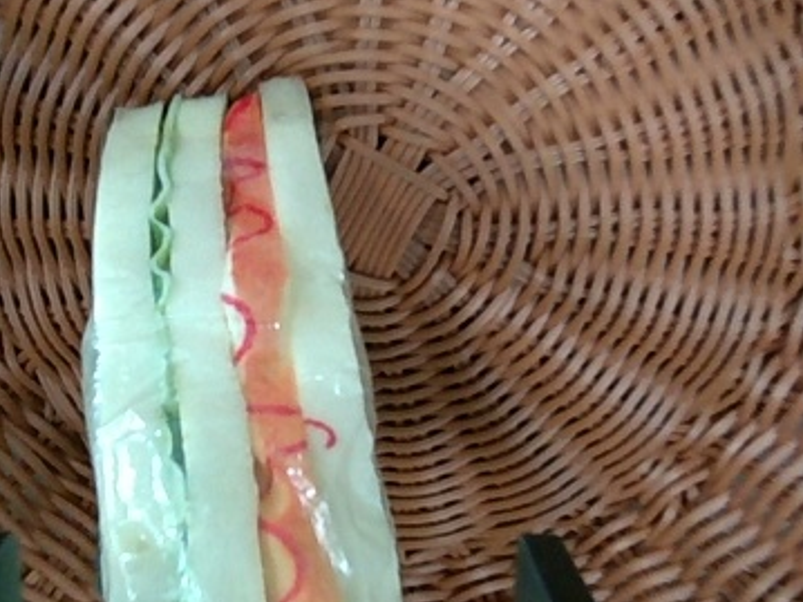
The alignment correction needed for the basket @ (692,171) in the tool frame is 98 mm to the right and 68 mm up.
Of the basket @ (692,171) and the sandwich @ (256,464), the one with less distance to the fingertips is the sandwich.
